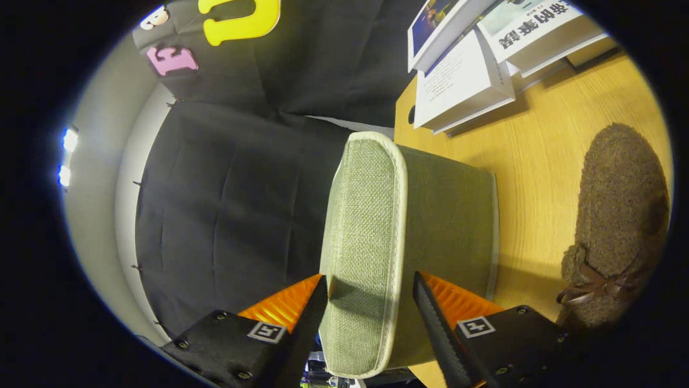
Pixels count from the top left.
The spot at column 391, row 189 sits 5.6 inches from the camera.
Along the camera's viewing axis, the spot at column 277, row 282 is 34.4 inches out.
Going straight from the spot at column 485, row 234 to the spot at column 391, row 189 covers 5.3 inches.
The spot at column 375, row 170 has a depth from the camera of 5.9 inches.
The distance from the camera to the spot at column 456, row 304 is 3.3 inches.
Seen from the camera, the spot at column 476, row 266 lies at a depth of 6.8 inches.
